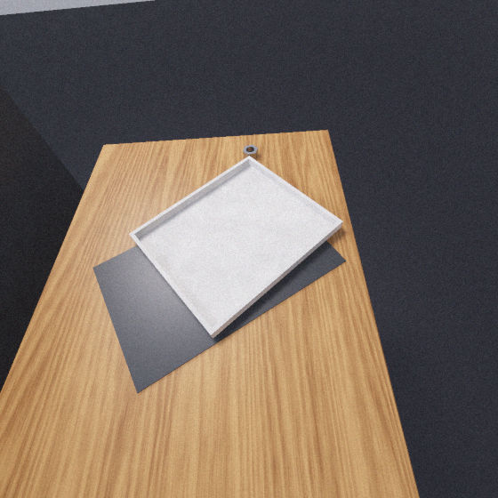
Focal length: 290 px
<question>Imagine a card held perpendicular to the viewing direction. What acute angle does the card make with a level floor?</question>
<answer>Approx. 33 degrees.</answer>
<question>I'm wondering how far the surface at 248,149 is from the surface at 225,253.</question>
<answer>Approx. 290 millimetres.</answer>
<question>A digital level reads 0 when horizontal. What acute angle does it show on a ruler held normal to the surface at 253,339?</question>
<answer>Approx. 90 degrees.</answer>
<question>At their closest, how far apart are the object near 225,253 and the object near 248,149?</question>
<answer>Approx. 11 millimetres.</answer>
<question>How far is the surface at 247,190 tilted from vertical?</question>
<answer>Approx. 90 degrees.</answer>
